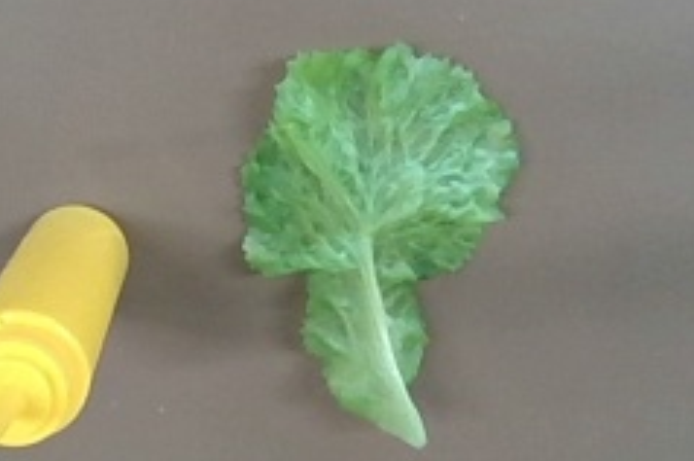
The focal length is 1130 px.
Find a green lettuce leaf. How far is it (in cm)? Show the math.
Pixel: (377, 173)
Opposite edges: (315, 358), (421, 52)
Size in the image = sqrt((421 - 315)^2 + (358 - 52)^2) = 324 px
Physical size ≈ 14.2 cm
Depth = focal length * physical size / size in the image = 1130 * 14.2 / 324 = 49.5 cm
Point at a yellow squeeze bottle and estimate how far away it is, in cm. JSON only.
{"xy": [21, 369], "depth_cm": 36.2}
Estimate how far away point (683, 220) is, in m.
0.503
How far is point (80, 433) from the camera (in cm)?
53.5
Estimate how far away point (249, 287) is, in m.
0.515
